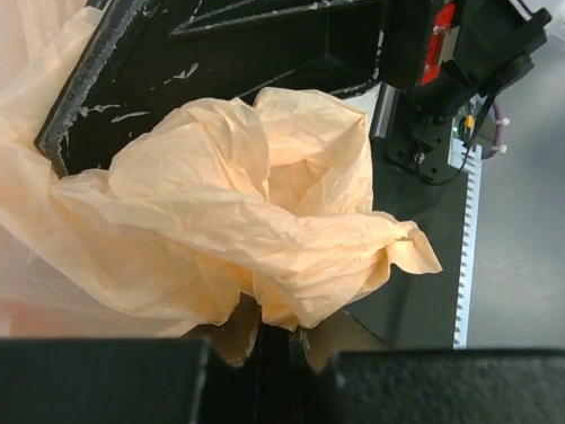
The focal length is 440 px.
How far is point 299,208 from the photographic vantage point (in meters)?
0.107

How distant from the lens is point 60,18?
0.108 metres

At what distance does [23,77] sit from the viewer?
3.52 inches

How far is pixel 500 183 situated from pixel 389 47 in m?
0.433

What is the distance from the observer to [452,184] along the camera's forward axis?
458 mm

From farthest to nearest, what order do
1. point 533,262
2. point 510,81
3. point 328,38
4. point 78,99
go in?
point 533,262, point 510,81, point 328,38, point 78,99

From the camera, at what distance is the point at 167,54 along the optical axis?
0.291ft

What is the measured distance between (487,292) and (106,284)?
409 mm

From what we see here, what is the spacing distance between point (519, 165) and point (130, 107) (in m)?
0.519

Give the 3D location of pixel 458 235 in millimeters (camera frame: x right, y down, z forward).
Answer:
(174, 23, 434)

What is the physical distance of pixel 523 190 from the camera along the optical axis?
0.495 meters

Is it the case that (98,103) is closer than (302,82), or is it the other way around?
(98,103)

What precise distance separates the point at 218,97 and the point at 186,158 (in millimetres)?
18

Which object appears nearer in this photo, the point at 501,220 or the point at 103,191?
the point at 103,191

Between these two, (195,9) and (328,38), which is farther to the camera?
(328,38)

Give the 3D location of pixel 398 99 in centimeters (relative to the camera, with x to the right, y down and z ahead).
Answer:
(12.3, -11.9, 46.5)

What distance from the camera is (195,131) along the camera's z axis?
96 mm

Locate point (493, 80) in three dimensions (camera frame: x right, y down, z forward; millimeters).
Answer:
(185, -115, 381)

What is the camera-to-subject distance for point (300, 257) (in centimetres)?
9.0

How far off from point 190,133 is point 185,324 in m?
0.041

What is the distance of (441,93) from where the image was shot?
43.7 cm

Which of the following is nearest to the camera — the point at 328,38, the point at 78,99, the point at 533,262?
the point at 78,99

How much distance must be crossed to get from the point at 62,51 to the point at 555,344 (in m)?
0.488
